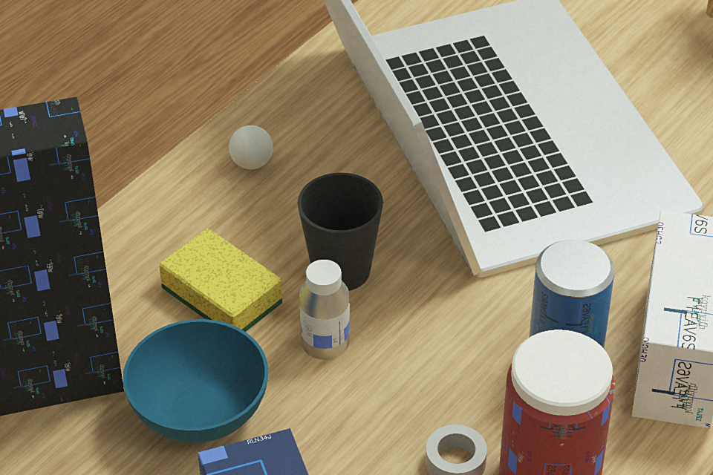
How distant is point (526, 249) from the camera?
5.683 ft

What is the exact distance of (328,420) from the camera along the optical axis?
1607 millimetres

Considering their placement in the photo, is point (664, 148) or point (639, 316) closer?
point (639, 316)

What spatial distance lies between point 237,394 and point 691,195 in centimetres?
48.4

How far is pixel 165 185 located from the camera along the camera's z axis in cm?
181.1

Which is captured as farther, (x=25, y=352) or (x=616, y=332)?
(x=616, y=332)

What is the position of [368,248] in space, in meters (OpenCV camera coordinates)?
(0.011, 0.010, 1.678)

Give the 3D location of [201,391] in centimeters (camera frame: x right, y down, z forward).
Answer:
(-13.4, 13.4, 162.5)

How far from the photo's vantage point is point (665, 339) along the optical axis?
1539 mm

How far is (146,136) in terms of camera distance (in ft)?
10.630

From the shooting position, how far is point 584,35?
196.5 cm

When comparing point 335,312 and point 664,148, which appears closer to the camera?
point 335,312

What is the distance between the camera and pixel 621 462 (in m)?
1.574

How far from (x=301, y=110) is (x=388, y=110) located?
15.0 centimetres

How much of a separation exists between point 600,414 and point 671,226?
245 mm

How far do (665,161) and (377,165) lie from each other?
11.00 inches

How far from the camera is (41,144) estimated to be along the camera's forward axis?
55.73 inches
